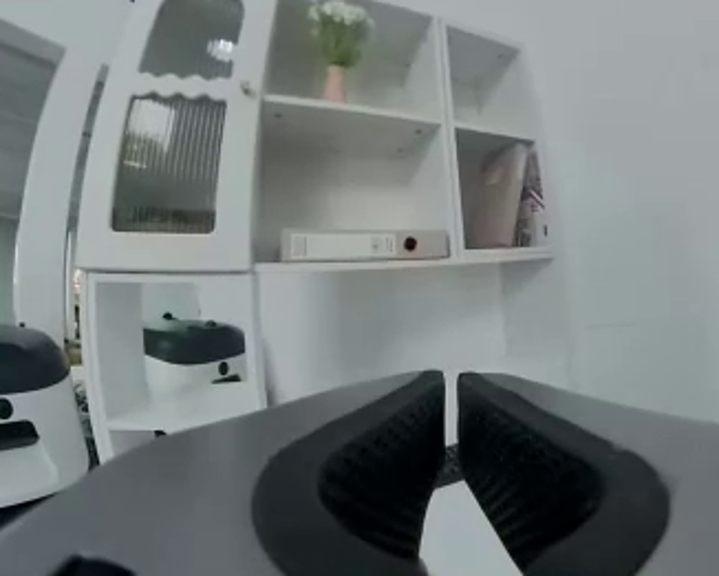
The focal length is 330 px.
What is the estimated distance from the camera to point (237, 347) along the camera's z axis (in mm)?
1465

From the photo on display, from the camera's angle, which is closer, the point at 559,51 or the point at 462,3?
the point at 559,51

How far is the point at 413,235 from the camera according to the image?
2.109 ft

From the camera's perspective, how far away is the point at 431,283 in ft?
3.864

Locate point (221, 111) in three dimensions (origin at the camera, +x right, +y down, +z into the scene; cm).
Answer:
(-26.3, -30.2, 54.9)

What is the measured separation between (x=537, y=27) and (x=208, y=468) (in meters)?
1.403

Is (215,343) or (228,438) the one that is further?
(215,343)

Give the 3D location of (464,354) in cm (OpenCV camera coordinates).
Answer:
(34.5, 23.4, 110.8)

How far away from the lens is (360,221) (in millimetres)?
868

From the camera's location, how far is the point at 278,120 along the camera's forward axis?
0.656 metres

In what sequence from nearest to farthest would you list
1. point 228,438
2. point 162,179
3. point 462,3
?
point 228,438 < point 162,179 < point 462,3

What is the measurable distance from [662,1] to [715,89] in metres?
0.413

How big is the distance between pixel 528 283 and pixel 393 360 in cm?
60.6

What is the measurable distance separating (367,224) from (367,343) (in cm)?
60.3

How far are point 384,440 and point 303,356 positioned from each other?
1482mm

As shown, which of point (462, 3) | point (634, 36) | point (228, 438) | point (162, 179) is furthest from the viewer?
point (462, 3)

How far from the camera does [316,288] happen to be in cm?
147.6

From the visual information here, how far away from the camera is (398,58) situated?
32.39 inches

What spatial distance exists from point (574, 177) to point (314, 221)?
2.582 ft

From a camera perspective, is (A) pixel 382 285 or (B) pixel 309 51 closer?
(B) pixel 309 51

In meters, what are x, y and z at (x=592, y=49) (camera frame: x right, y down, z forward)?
(0.760, -0.789, 0.747)

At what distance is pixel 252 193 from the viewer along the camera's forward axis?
0.573m

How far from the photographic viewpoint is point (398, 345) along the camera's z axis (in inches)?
49.60
